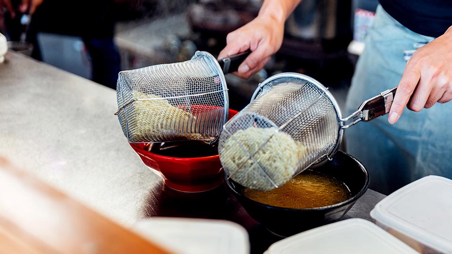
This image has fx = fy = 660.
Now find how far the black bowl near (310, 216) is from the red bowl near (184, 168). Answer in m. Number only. 0.220
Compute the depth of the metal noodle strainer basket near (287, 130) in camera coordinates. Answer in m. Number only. 0.960
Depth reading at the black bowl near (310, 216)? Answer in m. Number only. 0.894
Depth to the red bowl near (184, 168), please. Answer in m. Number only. 1.011
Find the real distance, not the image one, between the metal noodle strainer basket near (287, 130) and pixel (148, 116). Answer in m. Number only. 0.222
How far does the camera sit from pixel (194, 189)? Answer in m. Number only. 1.067
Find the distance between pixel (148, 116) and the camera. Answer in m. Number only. 1.026
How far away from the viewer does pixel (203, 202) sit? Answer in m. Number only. 1.045
